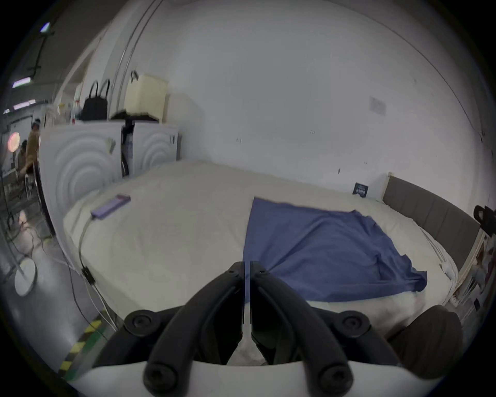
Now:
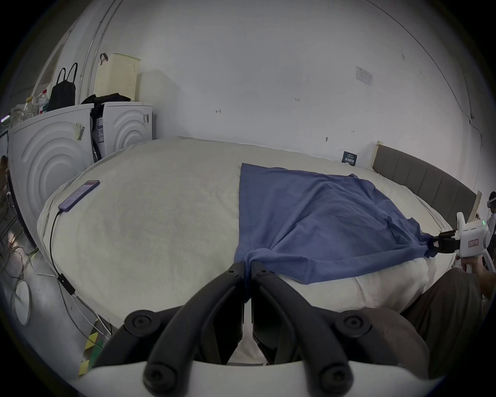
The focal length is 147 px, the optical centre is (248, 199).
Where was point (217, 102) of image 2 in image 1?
[238, 130]
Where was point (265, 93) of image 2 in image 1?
[283, 125]
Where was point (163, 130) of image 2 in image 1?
[186, 150]
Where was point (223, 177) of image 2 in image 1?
[235, 209]
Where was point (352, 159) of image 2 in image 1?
[363, 190]
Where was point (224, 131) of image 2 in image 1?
[242, 159]
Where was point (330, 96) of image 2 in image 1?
[343, 128]
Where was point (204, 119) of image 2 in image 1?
[225, 145]
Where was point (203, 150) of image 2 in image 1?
[222, 179]
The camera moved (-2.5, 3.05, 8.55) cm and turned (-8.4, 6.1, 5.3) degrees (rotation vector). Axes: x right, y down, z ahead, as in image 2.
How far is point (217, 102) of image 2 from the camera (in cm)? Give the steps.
In image 1: (238, 130)
Lens distortion: too large to triangulate
Estimated depth ≈ 105.5 cm
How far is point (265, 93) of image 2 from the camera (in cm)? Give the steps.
In image 1: (283, 125)
Lens distortion: too large to triangulate
Estimated depth ≈ 100.8 cm
